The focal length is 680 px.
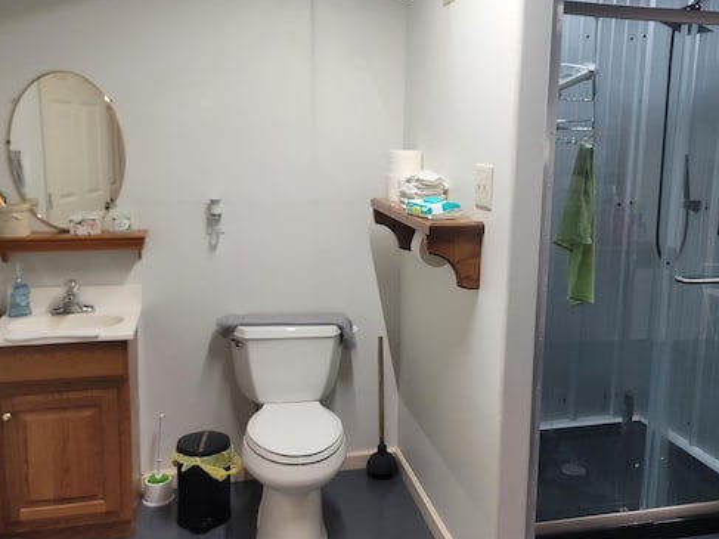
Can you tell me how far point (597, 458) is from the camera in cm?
298

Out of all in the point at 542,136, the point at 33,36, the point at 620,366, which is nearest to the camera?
the point at 542,136

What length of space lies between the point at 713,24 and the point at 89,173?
238 cm

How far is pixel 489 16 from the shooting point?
2.01 metres

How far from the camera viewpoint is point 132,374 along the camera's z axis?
2.68 m

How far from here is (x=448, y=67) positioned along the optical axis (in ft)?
7.83

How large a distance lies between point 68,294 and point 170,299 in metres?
0.38

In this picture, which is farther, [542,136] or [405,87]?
[405,87]

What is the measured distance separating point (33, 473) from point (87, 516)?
0.25 meters

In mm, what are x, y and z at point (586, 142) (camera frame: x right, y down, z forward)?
(883, -493, 2569)

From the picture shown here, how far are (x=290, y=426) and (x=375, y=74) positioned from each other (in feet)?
4.87

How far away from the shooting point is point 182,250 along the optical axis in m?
2.83

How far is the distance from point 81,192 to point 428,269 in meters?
1.40

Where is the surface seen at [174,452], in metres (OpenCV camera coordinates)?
(-0.77, 0.76, 2.89)

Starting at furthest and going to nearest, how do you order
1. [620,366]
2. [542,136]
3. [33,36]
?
[620,366]
[33,36]
[542,136]

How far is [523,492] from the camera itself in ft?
6.90

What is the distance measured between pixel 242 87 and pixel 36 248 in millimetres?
1012

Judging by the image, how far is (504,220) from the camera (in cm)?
196

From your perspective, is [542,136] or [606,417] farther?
[606,417]

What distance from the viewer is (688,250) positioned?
2808 mm

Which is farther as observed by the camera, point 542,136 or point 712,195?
point 712,195

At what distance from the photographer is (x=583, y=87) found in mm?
2852

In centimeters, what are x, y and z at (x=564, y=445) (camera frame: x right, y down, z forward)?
(94, 80, 309)
